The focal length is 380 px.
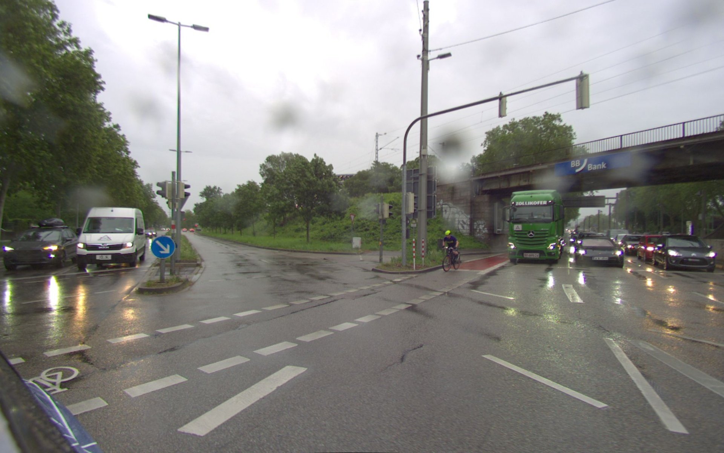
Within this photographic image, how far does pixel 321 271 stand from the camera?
50.7ft

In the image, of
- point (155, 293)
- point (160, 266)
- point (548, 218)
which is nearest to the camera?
point (155, 293)

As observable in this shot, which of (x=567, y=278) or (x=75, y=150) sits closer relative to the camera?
(x=567, y=278)

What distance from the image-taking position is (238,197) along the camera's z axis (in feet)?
210

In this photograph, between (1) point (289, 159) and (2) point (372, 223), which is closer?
(2) point (372, 223)

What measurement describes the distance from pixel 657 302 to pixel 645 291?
2.12 meters

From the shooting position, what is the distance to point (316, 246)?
32482 mm

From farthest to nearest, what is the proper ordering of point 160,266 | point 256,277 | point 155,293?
1. point 160,266
2. point 256,277
3. point 155,293

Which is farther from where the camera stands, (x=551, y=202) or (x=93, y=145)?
(x=93, y=145)

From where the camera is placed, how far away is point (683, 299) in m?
8.93

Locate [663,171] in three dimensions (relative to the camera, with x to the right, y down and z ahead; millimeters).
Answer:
(19156, -3272, 23446)

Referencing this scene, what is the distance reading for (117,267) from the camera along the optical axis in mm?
15624

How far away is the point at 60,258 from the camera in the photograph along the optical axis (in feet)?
50.9

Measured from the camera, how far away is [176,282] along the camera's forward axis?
10.2 meters

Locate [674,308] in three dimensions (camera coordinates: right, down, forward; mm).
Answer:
(6599, 1689, 7819)

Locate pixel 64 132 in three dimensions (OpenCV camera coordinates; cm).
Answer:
(-2001, -616, 2579)

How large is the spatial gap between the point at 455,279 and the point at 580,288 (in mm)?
3662

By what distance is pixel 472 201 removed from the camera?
1377 inches

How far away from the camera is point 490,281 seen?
12366 millimetres

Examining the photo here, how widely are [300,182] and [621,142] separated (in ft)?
80.9

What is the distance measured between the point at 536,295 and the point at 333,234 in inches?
1224

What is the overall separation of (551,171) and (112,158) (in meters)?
43.5

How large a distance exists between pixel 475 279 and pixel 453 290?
3045mm
